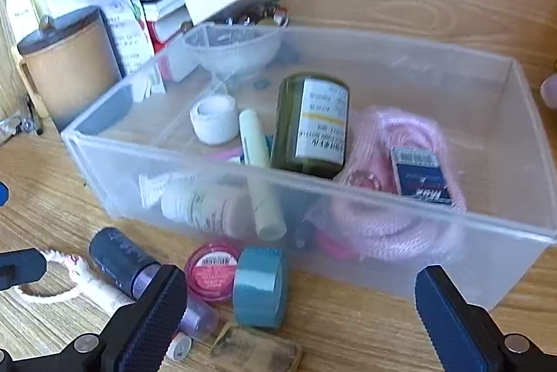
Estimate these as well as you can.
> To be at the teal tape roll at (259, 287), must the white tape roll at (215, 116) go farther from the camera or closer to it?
closer
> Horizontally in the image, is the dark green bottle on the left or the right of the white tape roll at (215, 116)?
right
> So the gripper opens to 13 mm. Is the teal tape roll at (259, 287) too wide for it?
yes
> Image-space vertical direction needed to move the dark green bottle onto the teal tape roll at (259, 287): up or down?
down
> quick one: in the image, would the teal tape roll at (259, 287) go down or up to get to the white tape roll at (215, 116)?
up
